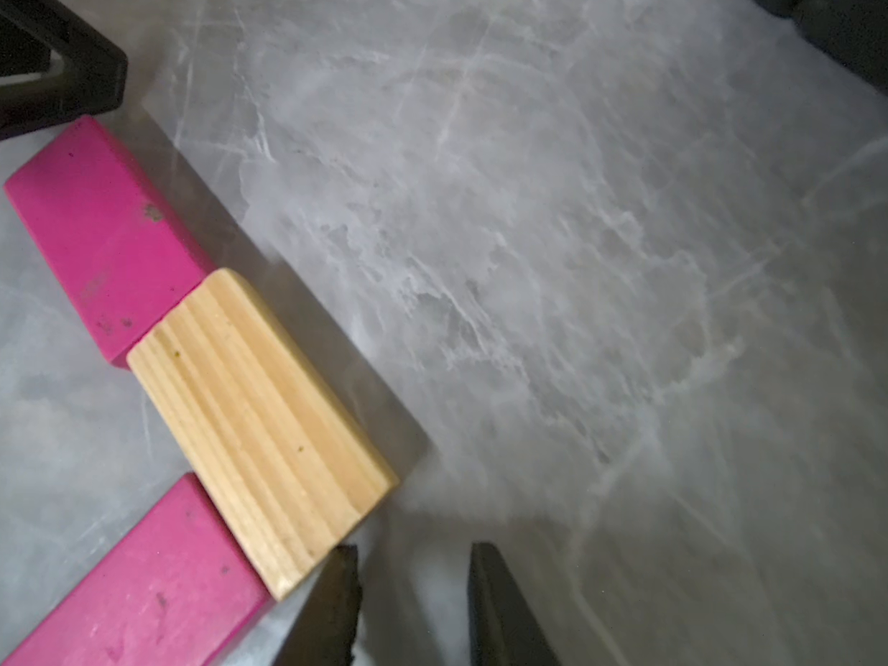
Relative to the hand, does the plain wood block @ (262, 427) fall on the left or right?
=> left
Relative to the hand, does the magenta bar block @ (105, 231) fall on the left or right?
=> left
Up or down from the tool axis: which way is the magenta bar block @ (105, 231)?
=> up
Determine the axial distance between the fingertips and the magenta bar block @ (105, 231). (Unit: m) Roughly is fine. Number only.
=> 0.05
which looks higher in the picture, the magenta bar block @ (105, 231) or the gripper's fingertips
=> the magenta bar block @ (105, 231)
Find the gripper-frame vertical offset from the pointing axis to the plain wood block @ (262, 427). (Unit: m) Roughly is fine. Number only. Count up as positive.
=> 0.02
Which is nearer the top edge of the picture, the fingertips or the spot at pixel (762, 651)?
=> the fingertips
